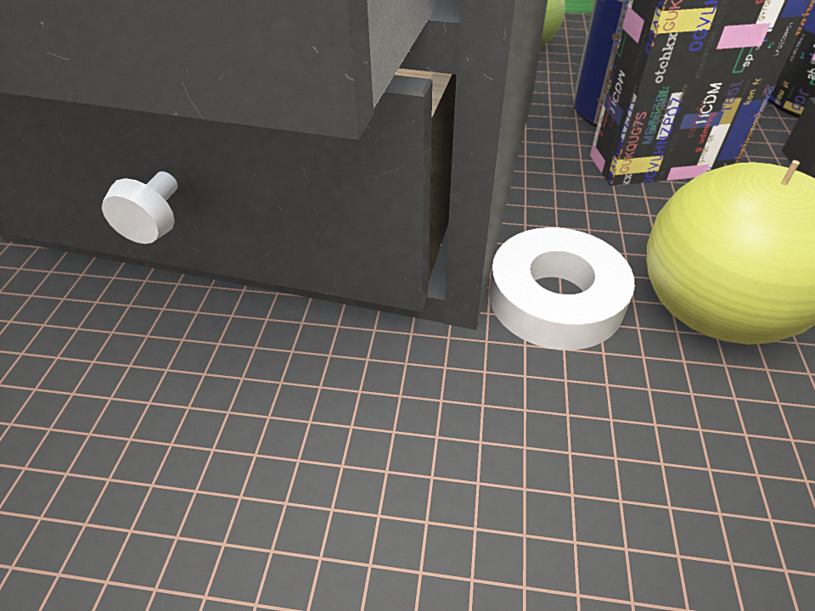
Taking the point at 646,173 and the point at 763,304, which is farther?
the point at 646,173

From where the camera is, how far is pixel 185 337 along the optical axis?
28.4 cm

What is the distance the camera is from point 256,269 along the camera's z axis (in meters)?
0.277

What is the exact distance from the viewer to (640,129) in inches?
13.27

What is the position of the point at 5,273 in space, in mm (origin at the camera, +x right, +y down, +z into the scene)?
(-222, -18, 316)

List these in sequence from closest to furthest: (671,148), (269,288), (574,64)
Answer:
(269,288), (671,148), (574,64)

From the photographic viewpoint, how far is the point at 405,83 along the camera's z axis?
19.5cm

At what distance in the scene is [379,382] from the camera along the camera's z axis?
0.866ft

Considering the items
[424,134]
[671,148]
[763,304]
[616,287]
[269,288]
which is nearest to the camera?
[424,134]

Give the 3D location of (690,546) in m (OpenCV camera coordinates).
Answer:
(0.104, 0.089, 0.212)

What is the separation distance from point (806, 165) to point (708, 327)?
0.192m

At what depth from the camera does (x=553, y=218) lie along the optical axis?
1.129 feet

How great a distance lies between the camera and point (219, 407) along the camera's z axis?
256mm

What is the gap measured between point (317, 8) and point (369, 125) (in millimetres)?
91

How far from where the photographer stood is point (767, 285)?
0.227 meters

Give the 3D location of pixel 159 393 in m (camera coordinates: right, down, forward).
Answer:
(-0.113, 0.040, 0.261)

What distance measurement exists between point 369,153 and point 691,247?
141 mm

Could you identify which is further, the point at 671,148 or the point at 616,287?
the point at 671,148

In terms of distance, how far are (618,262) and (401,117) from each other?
0.148 metres

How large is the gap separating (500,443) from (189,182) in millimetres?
173

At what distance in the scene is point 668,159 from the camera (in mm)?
356

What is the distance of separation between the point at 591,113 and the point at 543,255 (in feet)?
0.550
